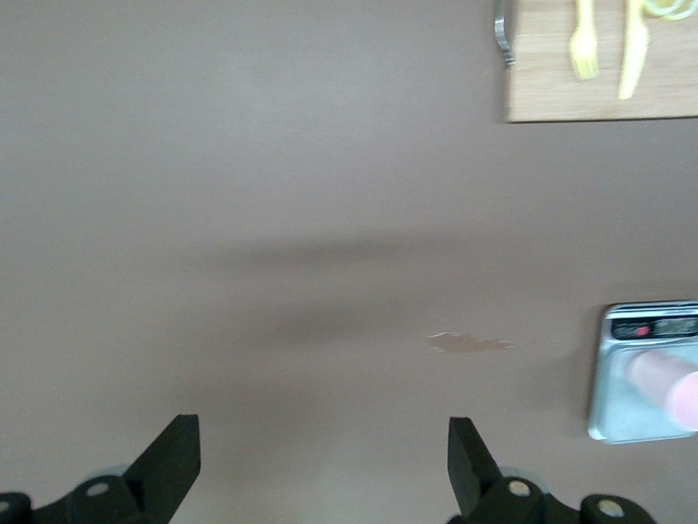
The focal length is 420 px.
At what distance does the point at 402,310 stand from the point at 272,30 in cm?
36.3

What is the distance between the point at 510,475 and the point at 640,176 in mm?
456

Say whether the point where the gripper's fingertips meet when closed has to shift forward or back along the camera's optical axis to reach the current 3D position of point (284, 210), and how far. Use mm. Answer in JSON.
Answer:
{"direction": "forward", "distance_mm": 343}

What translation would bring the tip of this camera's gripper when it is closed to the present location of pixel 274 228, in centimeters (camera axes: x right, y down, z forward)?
(-8.4, -10.8, 34.8)

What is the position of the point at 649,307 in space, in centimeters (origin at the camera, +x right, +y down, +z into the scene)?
(39.5, 5.4, 55.7)

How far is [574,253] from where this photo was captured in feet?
1.809

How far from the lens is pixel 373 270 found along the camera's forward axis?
534 millimetres

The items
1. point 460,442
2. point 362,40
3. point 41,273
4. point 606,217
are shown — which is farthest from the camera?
point 606,217

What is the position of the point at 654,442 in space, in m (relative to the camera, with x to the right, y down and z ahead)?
(0.458, 0.266, 0.634)

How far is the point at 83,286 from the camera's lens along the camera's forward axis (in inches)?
20.06

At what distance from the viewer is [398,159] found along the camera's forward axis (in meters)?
0.504

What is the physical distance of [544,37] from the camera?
1.579 ft

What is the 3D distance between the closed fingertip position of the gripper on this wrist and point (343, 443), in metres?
0.466

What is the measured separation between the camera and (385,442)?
59.7 centimetres

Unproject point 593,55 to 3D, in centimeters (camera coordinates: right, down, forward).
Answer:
(28.2, -24.7, 48.9)

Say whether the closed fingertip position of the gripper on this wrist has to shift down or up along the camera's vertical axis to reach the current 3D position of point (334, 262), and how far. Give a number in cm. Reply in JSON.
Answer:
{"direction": "up", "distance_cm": 6.7}

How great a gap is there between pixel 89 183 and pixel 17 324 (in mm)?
201

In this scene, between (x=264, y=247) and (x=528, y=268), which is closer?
(x=264, y=247)

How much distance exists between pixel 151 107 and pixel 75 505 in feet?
1.530

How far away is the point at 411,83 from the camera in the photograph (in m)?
0.485

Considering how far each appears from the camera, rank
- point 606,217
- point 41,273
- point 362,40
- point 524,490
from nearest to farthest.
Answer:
point 524,490
point 362,40
point 41,273
point 606,217

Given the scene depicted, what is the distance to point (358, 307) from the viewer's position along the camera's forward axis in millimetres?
544

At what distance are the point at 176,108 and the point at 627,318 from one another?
620 mm

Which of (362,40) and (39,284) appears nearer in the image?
(362,40)

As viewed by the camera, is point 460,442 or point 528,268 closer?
point 460,442

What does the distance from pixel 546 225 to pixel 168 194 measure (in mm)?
468

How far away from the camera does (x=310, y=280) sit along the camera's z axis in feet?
1.741
